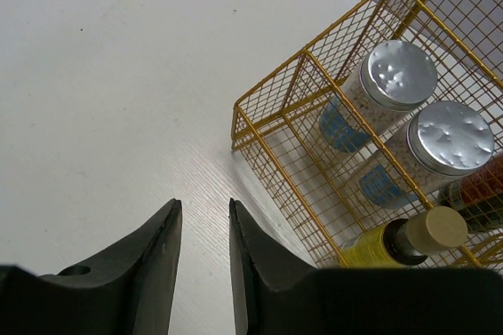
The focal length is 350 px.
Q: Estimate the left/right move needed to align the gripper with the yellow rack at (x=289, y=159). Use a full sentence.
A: Compared with the fingertips, the yellow rack at (x=289, y=159) sits off to the side by 9.2 centimeters to the right.
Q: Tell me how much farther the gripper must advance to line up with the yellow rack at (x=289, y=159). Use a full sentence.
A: Depth-wise, along the approach, the yellow rack at (x=289, y=159) lies in front of the fingers by 20.6 centimeters.
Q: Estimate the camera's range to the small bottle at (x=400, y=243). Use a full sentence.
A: In camera coordinates, the small bottle at (x=400, y=243) has a depth of 25.7 centimeters.
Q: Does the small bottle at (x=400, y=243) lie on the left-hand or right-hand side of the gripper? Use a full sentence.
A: To center on the small bottle at (x=400, y=243), the arm must translate right.
